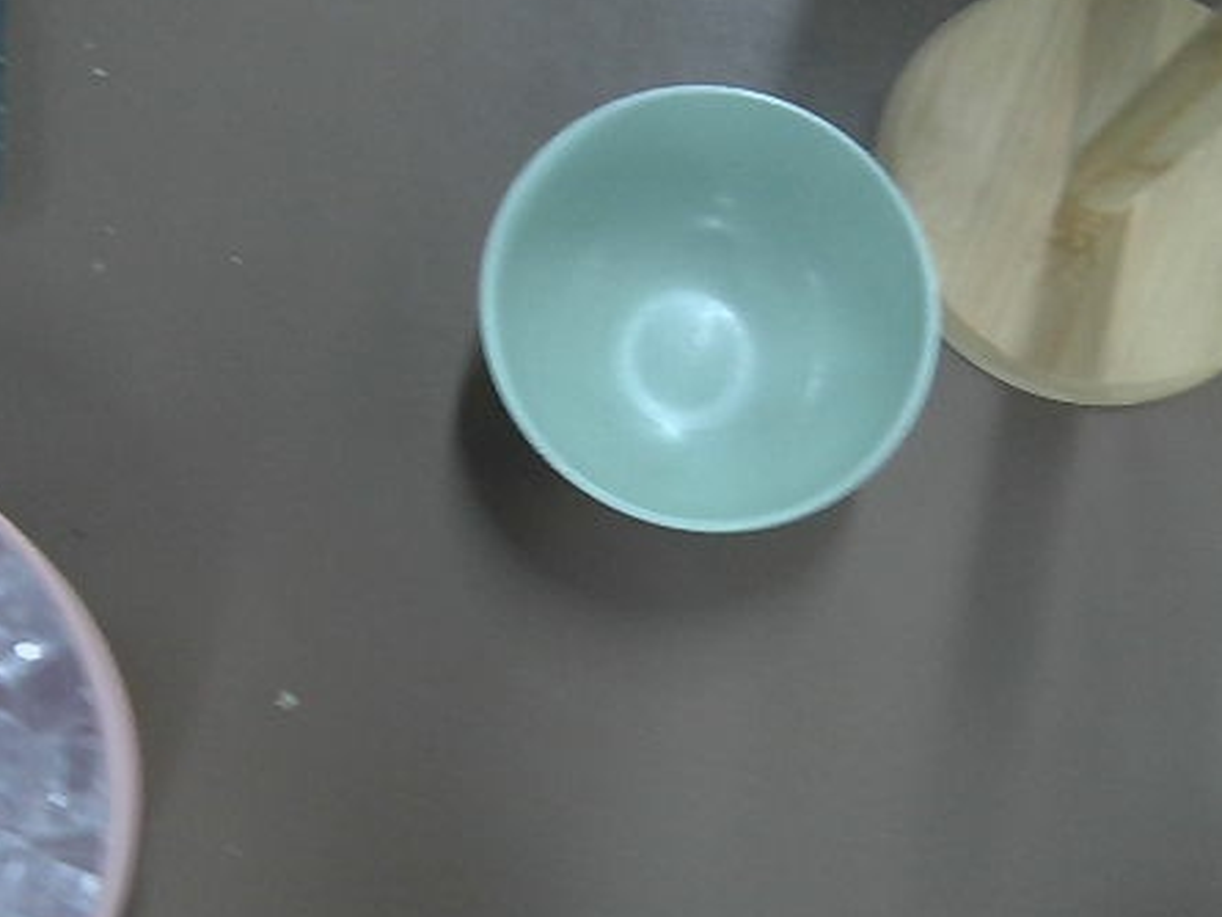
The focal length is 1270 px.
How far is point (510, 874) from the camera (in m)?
0.404
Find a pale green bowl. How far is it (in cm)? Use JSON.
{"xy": [708, 293], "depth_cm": 42.0}
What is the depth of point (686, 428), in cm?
41.6
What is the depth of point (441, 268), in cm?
43.0
